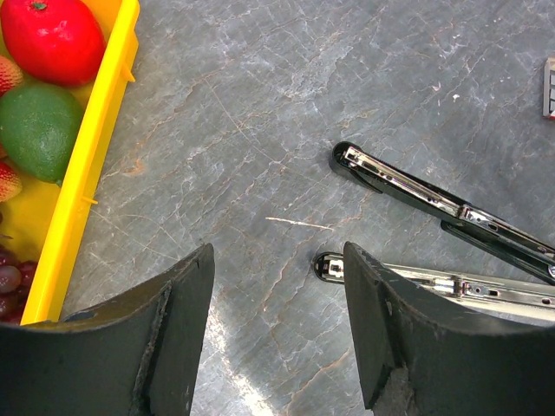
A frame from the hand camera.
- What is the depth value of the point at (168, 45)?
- 35.0 cm
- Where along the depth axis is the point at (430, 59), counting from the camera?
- 38.5 cm
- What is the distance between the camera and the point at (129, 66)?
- 32.8 cm
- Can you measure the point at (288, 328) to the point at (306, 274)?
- 5.4 cm
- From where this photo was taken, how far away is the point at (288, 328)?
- 32.0 cm
